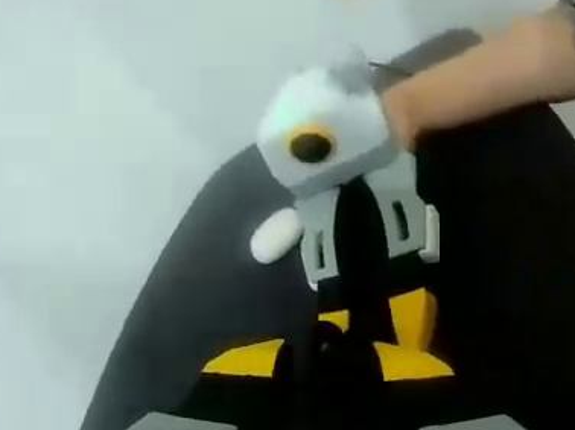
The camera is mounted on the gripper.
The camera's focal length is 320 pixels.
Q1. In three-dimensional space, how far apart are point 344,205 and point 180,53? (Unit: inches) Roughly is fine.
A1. approximately 24 inches

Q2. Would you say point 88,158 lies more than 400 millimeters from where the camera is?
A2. yep

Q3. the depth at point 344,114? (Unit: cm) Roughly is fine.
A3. approximately 17 centimeters

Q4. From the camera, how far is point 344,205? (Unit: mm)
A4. approximately 205 millimeters

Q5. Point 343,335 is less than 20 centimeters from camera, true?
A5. yep

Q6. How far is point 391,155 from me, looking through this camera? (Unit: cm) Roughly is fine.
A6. approximately 19 centimeters

